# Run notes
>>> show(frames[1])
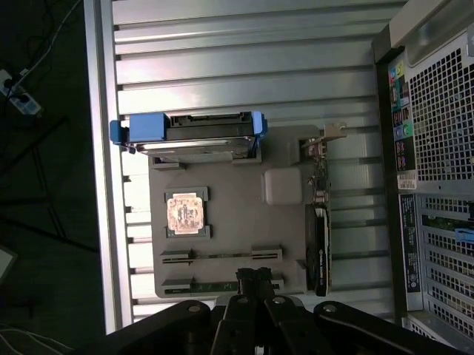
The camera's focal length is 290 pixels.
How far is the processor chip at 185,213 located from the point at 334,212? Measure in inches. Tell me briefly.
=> ~7.4 inches
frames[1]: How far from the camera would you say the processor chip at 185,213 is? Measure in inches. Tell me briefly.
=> Estimated at 13.8 inches.
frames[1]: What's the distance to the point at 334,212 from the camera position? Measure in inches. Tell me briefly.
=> Maybe 14.6 inches.
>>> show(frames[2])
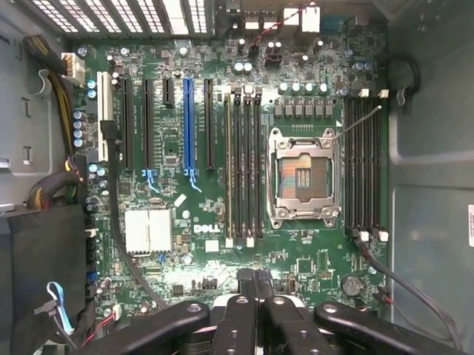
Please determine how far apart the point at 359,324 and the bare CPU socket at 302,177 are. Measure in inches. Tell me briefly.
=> About 8.6 inches apart.
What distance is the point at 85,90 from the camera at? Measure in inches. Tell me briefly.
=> I'd estimate 11.5 inches.
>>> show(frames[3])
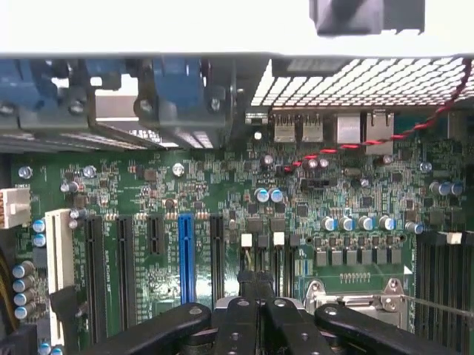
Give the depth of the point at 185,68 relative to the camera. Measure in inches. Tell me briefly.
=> It's roughly 2.7 inches from the lens.
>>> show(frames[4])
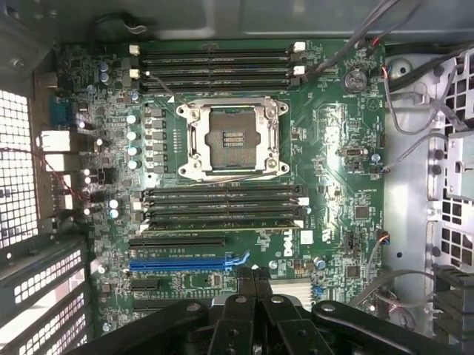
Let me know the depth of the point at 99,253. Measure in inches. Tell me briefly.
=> Estimated at 11.0 inches.
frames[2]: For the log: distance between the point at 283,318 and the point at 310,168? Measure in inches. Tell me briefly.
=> It's about 8.7 inches.
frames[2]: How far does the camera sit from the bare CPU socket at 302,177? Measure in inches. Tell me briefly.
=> Its depth is about 11.9 inches.
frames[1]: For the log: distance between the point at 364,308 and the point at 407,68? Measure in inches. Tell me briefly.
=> Roughly 11.4 inches in a straight line.
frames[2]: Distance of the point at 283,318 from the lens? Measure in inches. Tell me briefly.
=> The camera is 3.8 inches from the point at 283,318.
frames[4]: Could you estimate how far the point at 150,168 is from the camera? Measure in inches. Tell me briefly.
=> 10.8 inches, roughly.
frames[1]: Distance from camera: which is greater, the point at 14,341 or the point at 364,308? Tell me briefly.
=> The point at 14,341 is further.
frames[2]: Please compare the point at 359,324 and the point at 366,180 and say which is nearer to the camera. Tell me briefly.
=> It looks like the point at 359,324 is nearer.
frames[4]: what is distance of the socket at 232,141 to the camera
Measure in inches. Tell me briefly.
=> Roughly 10.7 inches from the viewpoint.
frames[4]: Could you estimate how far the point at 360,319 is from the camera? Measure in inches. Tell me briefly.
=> Roughly 3.6 inches from the viewpoint.
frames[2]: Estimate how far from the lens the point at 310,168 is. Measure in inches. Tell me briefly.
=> 11.9 inches from the camera.
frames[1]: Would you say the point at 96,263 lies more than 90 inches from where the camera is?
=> no
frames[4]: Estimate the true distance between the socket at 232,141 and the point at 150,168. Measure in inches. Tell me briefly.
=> My estimate is 3.2 inches.
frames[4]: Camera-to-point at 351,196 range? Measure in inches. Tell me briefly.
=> Estimated at 11.0 inches.
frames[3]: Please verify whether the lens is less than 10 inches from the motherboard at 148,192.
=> yes
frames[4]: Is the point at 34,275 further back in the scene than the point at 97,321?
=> no
